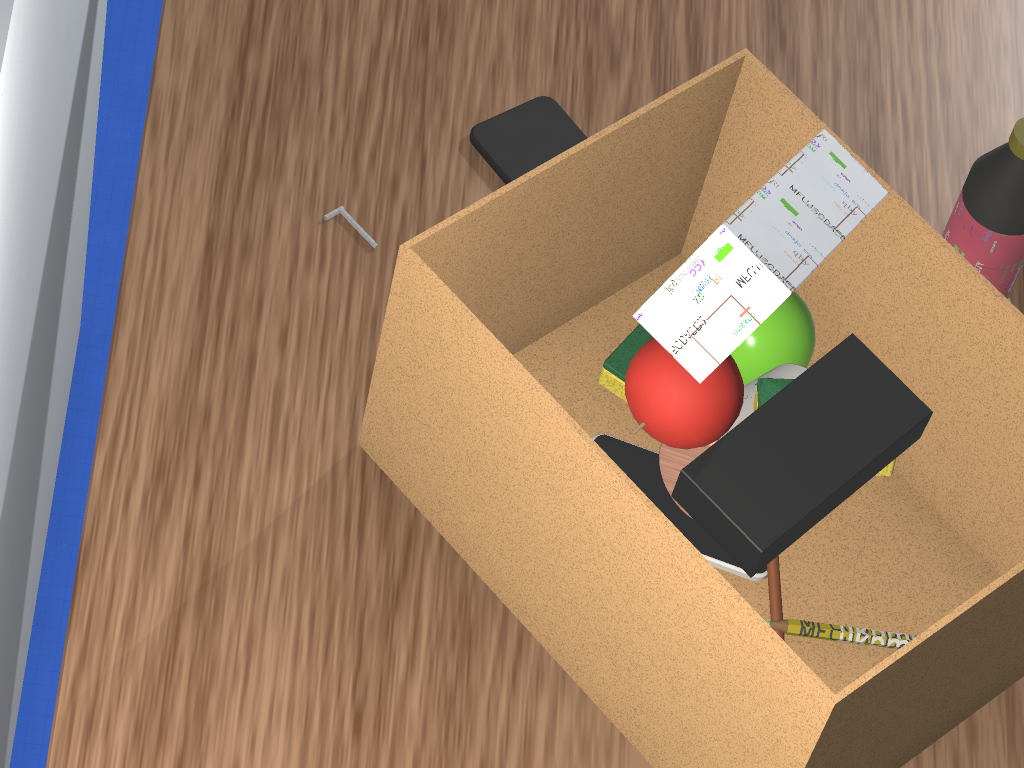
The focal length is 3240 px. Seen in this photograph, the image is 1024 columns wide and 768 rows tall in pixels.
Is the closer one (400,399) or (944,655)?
(944,655)

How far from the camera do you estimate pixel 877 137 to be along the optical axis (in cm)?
242.6

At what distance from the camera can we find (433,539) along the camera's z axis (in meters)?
2.16

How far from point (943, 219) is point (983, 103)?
0.408 ft

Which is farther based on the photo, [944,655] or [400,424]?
[400,424]

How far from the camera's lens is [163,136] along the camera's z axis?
232.0 cm

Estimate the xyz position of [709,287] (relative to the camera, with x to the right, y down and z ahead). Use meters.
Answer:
(0.120, -0.058, 1.963)

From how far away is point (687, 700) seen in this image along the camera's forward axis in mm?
2005

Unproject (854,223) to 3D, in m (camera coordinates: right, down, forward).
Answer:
(0.215, -0.101, 2.035)

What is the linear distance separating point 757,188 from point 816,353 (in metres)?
0.13

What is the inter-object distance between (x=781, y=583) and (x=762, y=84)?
1.096 ft

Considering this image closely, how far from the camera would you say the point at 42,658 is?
9.584 feet

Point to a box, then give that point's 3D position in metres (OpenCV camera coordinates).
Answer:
(801, 454), at (0.178, 0.043, 1.993)

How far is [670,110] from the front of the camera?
2.14 meters

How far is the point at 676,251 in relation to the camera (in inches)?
91.33

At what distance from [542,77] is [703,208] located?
201 mm

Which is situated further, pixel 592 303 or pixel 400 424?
pixel 592 303

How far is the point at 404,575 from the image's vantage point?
2.14 meters

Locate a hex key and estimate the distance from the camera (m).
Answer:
(352, 223), 2.297 m
